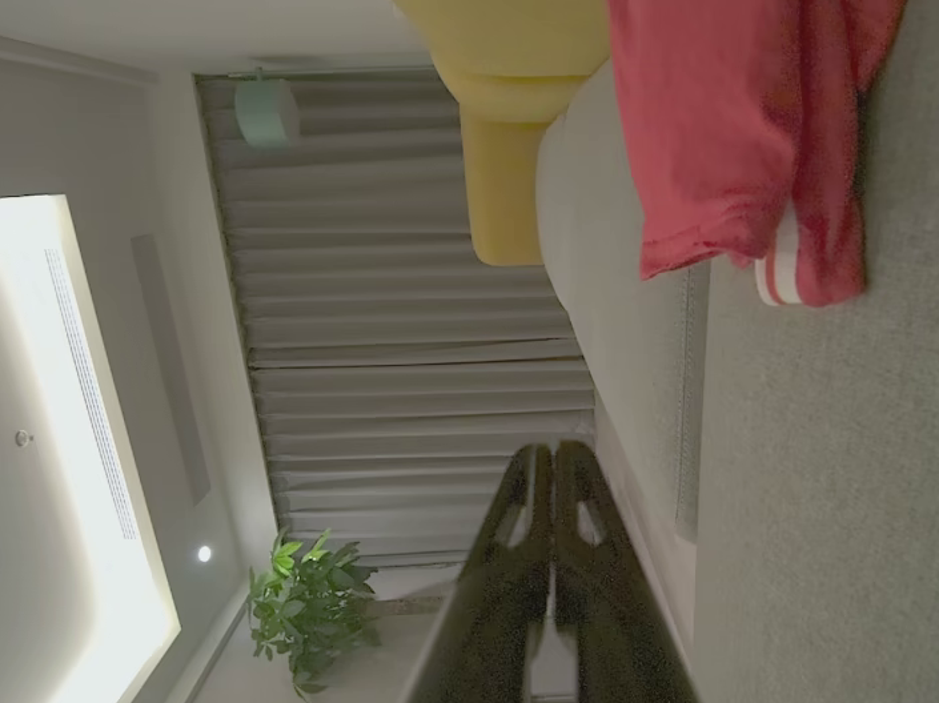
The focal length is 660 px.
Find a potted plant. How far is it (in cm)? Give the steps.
Position in the image: (312, 593)
Opposite edges: (255, 653), (360, 565)
Span in pixels = √((360 - 255)² + (653 - 565)²) = 137 px
Actual span ≈ 69.0 cm
Distance = focal length × actual span / span in pixels = 660 × 69.0 / 137 = 332.4 cm
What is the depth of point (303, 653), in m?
3.337
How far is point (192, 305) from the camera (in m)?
3.616
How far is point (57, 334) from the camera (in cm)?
279.6
